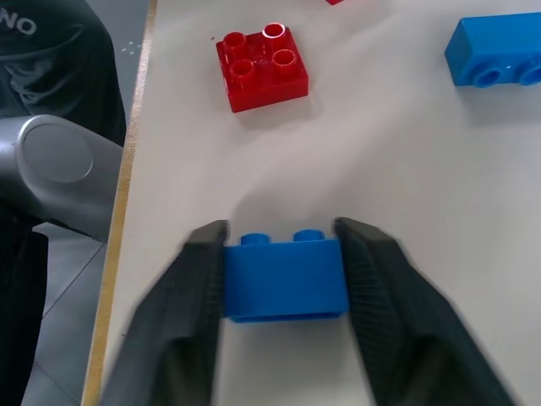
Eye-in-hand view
If I'm looking through this camera, how far away is the spot at (451, 74)? [mm] A rough figure will do.
Answer:
134
If I'm looking through this camera, how far away is the spot at (265, 175)? [mm] A rough figure will do.
Answer:
121
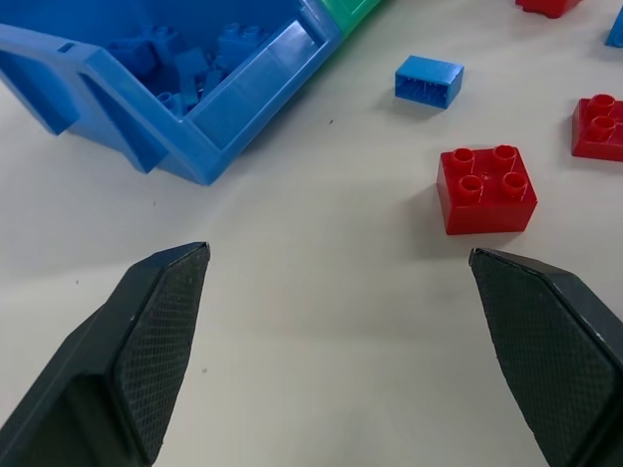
If I'm looking through this camera, how far away is the spot at (493, 16)? [mm] A rough figure will do.
Answer:
261
If I'm looking through this camera, how far away is the spot at (287, 205)? [mm] A rough figure will do.
Answer:
196
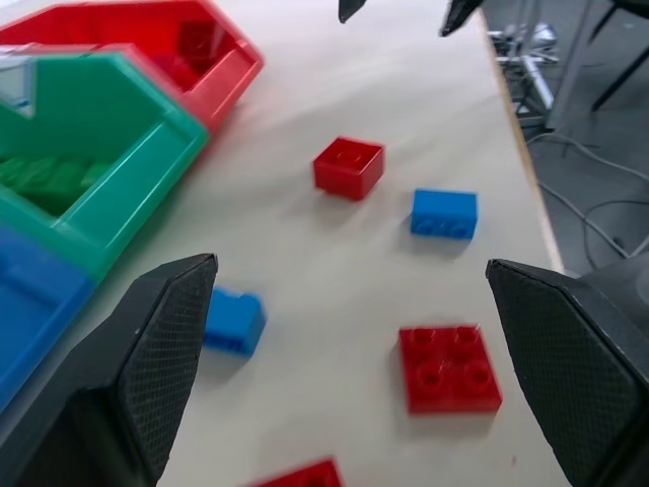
If I'm looking through this camera, how far away is the spot at (458, 420)? [mm] A rough figure will do.
Answer:
139
If I'm looking through this camera, how far away is the spot at (426, 167)? [mm] A rough figure will do.
Answer:
249
